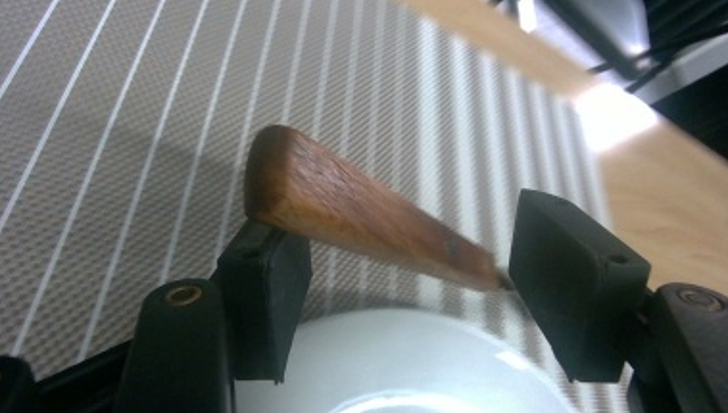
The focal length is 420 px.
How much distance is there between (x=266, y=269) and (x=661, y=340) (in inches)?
2.50

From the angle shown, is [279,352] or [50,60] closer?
[279,352]

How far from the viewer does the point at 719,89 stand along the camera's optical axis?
47.43 inches

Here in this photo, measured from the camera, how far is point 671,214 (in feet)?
1.026

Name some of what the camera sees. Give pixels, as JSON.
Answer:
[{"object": "wooden-handled fork", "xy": [352, 212]}]

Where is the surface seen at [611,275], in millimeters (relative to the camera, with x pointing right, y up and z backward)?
(43, -12, -70)

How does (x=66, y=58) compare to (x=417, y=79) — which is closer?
(x=66, y=58)

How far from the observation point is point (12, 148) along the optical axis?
0.367 ft

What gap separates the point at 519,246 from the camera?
99mm

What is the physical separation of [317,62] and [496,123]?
110 mm

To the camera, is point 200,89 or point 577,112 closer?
point 200,89

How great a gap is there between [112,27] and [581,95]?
298 mm

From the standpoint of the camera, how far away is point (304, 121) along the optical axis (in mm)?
164

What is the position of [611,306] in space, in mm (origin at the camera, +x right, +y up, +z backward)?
(44, -18, -72)

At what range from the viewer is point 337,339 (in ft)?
0.392

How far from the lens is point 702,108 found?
1.252 m

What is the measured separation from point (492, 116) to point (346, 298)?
145mm

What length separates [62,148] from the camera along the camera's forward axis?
118mm
